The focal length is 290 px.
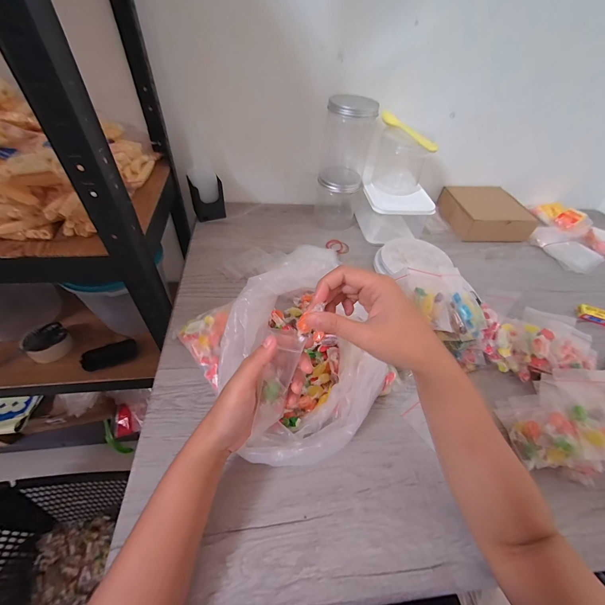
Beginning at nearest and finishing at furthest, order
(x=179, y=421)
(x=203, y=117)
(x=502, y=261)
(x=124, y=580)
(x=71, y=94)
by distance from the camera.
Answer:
(x=124, y=580), (x=71, y=94), (x=179, y=421), (x=203, y=117), (x=502, y=261)

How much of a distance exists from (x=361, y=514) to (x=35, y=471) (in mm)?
1228

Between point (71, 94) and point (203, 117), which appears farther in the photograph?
point (203, 117)

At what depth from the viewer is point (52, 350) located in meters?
0.689

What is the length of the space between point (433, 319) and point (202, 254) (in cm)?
42.8

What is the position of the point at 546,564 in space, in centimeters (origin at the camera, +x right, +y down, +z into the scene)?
(19.1, 20.5, 22.7)

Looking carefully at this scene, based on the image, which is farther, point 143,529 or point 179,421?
point 179,421

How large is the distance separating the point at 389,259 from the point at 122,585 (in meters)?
0.528

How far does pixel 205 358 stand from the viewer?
1.218ft

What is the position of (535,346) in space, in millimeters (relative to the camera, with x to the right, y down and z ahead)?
(325, 61, 405)

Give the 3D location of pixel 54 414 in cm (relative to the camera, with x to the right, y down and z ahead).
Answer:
(-76.3, 34.5, 89.2)

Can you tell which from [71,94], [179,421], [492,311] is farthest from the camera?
[492,311]

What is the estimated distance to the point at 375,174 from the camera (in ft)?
1.988

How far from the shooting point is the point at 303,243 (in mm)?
605

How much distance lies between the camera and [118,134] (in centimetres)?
48.9

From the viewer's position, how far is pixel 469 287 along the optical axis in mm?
521

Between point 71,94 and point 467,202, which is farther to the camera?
point 467,202

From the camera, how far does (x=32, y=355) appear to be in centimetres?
66.7

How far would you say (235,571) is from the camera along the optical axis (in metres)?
0.267

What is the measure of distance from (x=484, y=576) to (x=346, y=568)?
0.134 m

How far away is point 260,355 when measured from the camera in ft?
0.789

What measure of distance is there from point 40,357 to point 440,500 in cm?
84.9

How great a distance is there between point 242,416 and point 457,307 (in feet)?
1.040
